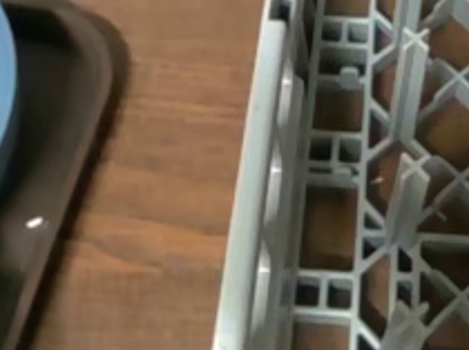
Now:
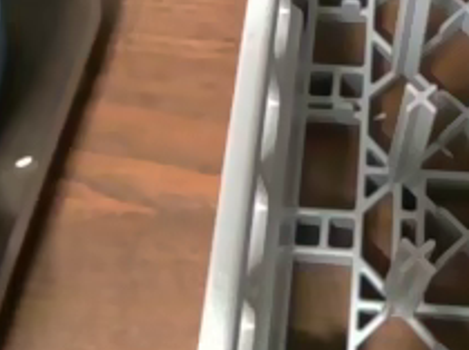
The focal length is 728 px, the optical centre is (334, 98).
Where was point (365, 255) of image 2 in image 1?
[362, 315]
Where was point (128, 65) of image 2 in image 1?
[136, 129]
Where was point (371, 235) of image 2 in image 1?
[369, 296]
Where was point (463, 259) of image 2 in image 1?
[457, 320]
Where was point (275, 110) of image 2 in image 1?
[278, 175]
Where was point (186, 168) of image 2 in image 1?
[191, 229]
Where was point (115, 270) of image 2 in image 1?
[120, 330]
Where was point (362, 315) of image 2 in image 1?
out of view
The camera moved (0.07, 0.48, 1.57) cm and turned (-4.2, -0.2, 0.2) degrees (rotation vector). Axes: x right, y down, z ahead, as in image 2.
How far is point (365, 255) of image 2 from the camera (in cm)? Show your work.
In image 1: (362, 315)
Lens distortion: small
Corrected for the turn = (362, 315) rotated by (4.2, 0.2, -0.2) degrees = (365, 258)
Parallax in y = 258 − 255 = 3 px, too small to triangulate
Depth ≈ 29.2 cm
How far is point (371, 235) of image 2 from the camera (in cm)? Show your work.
In image 1: (369, 296)
Lens distortion: small
Corrected for the turn = (369, 296) rotated by (4.2, 0.2, -0.2) degrees = (372, 240)
Parallax in y = 240 − 235 = 5 px, too small to triangulate
Depth ≈ 29.7 cm
